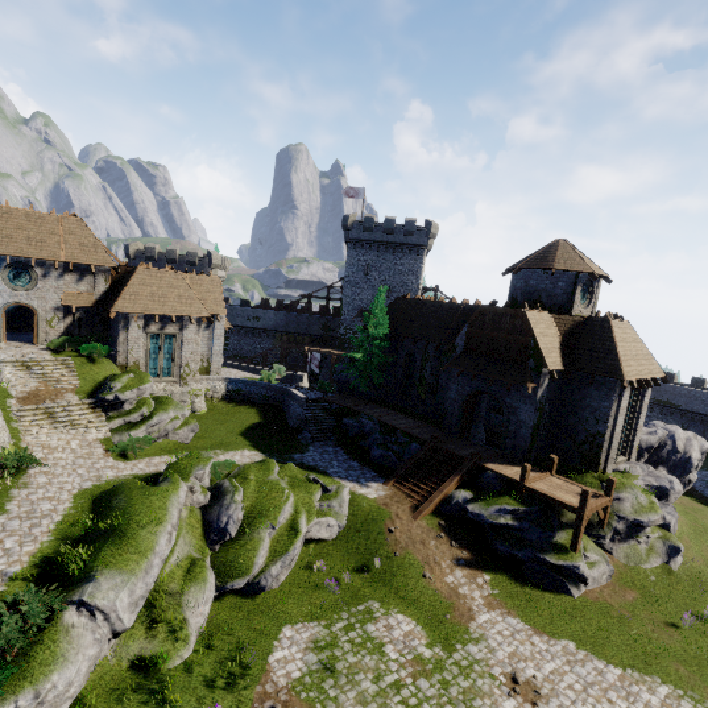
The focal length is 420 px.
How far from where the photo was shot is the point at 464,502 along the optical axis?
22679 millimetres

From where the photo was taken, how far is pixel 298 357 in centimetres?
5870

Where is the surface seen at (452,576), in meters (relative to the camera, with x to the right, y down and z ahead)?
(4.60, 10.44, 19.80)

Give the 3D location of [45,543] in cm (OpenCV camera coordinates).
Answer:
(-1106, 682, 1453)

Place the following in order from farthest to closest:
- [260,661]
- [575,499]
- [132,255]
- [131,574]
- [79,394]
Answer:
[132,255]
[79,394]
[575,499]
[260,661]
[131,574]

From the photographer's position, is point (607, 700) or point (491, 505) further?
point (491, 505)

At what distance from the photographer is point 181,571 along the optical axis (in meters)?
16.0

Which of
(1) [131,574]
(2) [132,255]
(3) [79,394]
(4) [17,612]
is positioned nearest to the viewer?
(4) [17,612]

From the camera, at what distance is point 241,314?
57.4 metres

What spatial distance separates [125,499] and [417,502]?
14600 millimetres

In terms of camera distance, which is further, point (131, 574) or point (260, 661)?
point (260, 661)

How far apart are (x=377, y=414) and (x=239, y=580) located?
17.4 metres

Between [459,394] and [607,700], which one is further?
[459,394]

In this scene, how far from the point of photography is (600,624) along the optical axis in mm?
18572

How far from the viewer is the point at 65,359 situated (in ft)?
88.7

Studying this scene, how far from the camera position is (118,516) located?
15540mm

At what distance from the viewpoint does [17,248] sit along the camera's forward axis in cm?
2688

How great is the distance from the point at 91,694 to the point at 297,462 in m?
15.6

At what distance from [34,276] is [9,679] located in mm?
25719

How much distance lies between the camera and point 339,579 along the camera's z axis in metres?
19.0

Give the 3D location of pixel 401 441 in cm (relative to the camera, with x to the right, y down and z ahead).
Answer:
(306, 571, 2760)

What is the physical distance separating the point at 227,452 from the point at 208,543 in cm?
853

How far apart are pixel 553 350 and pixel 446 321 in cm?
991
